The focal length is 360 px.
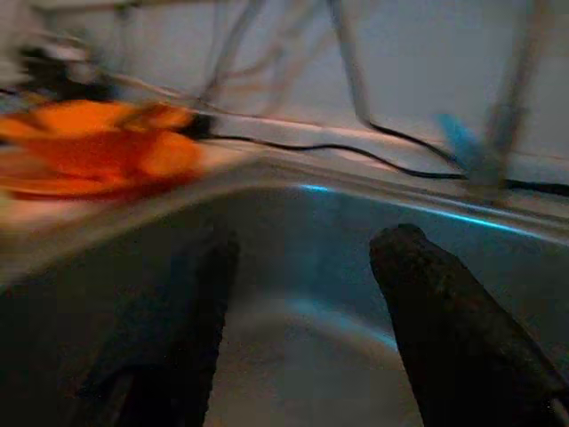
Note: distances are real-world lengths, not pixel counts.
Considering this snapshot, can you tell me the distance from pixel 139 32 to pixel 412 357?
686 millimetres

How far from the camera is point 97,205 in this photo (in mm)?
321

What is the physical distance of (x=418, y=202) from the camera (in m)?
0.345

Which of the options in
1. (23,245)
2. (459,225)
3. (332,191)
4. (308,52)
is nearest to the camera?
(23,245)

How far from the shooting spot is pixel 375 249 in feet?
0.315

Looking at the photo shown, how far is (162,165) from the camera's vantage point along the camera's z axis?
0.389 meters

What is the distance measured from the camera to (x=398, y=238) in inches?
3.59

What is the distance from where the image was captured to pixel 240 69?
50.3 cm

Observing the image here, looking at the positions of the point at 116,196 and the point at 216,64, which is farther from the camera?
the point at 216,64

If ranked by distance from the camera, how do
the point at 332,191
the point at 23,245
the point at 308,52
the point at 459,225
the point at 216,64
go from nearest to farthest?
the point at 23,245 → the point at 459,225 → the point at 332,191 → the point at 308,52 → the point at 216,64

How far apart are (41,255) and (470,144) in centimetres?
34.7

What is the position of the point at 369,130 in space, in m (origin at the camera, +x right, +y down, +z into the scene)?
(0.108, -0.098, 0.438)

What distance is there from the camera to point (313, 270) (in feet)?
1.337

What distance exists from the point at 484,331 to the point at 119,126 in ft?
1.087

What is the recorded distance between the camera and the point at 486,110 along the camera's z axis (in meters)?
0.354

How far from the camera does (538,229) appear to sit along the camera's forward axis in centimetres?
29.2

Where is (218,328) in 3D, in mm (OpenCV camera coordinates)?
(-14, 25, 76)

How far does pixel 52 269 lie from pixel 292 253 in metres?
0.234

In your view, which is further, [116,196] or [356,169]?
[356,169]

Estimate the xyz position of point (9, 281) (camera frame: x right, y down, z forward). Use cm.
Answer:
(-17.4, 4.6, 22.5)

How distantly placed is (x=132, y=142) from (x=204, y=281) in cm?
31.4

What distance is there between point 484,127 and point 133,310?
0.393 meters

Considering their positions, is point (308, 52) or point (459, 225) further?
point (308, 52)
